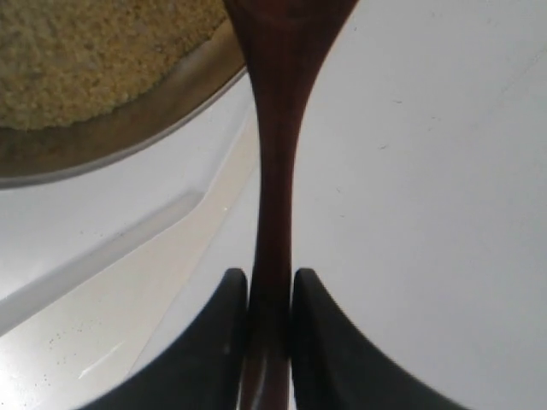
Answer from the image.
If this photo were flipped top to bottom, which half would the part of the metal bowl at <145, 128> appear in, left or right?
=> left
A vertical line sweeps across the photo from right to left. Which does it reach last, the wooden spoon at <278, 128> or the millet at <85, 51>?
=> the millet
